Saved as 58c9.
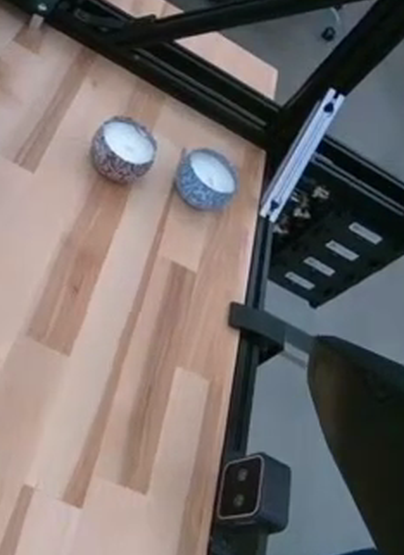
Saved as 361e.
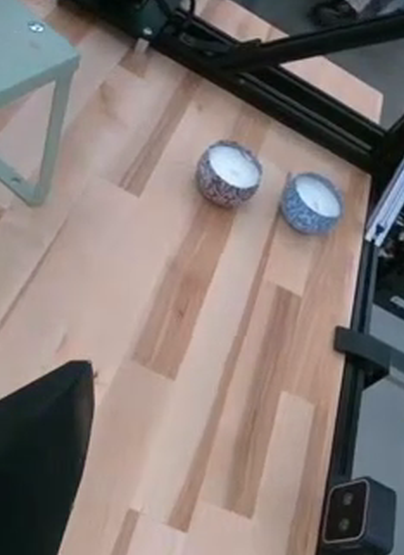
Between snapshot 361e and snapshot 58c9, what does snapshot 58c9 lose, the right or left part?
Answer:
left
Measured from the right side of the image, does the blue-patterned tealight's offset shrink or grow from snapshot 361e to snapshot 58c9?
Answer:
grow
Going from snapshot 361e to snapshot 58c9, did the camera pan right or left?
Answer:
right
